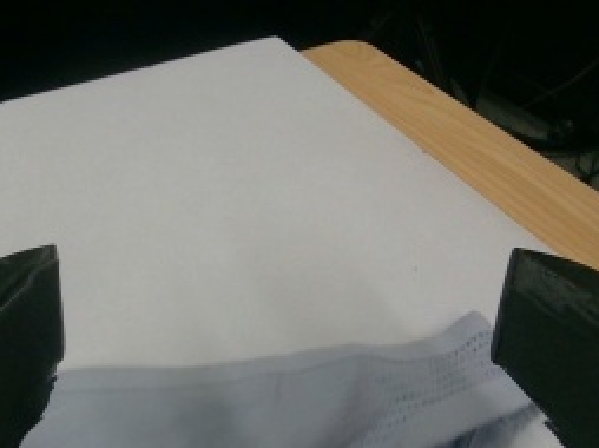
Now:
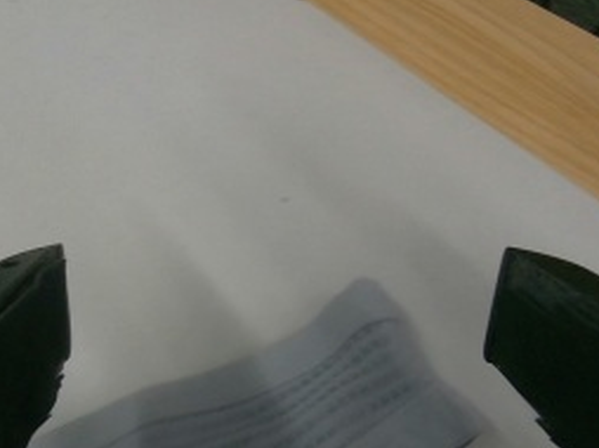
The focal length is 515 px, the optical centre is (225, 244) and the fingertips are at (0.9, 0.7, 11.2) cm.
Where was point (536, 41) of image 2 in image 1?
[583, 208]
